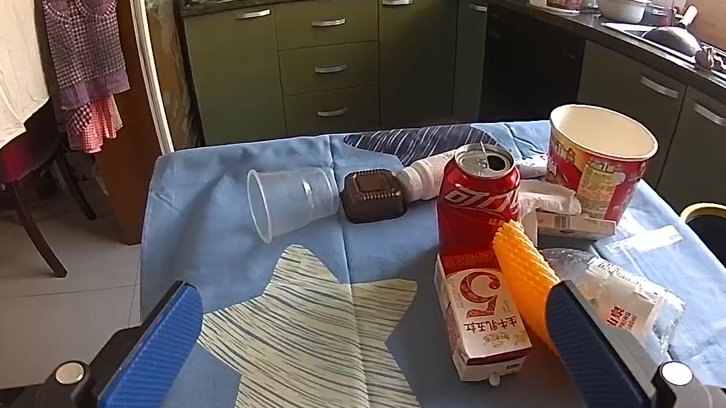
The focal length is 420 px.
**Question:** Which object, the carton at (x=487, y=334) or the red can at (x=479, y=187), has more distance to the camera?
**Answer:** the red can

**Question:** Give an estimate of the overall length of the red can at (x=479, y=187).
**Answer:** 11.1 centimetres

**Question:** how wide would u say the red can at (x=479, y=187) is
**Answer:** 7.2 centimetres

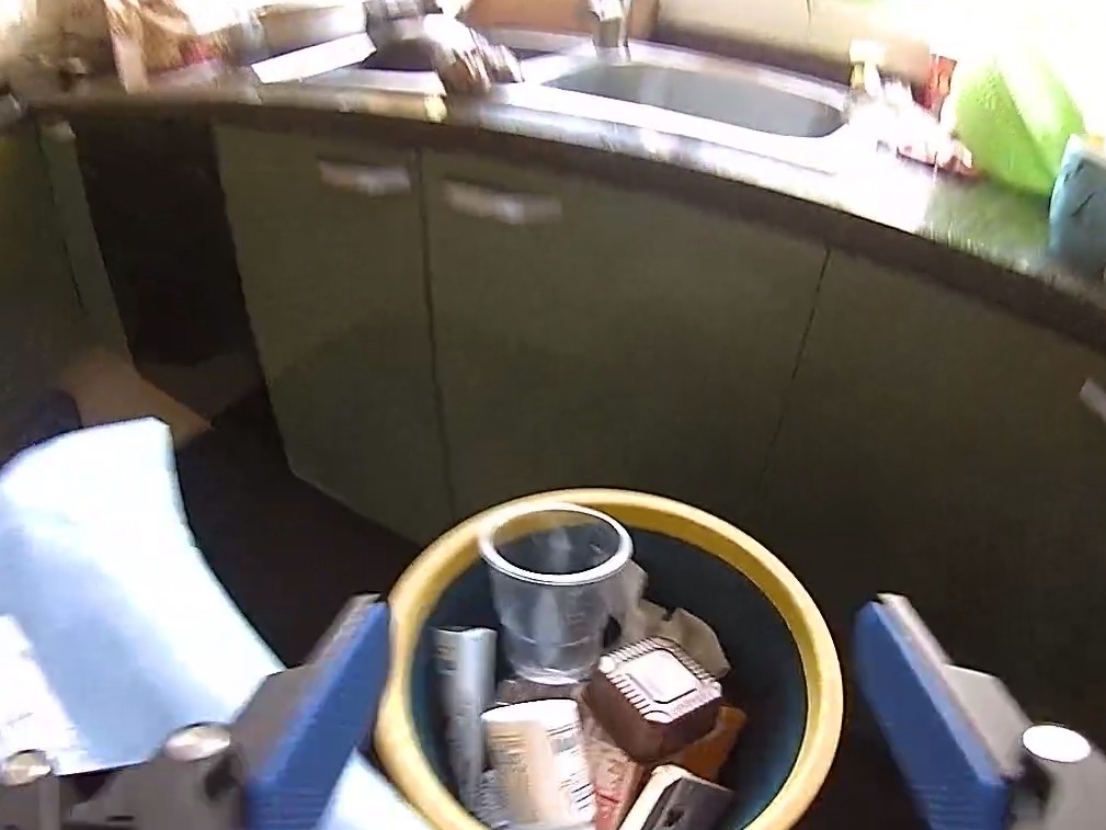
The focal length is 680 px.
**Question:** Give an estimate of the overall length of the plastic cup at (x=561, y=546).
**Answer:** 10.2 centimetres

**Question:** how wide would u say the plastic cup at (x=561, y=546) is
**Answer:** 6.8 centimetres

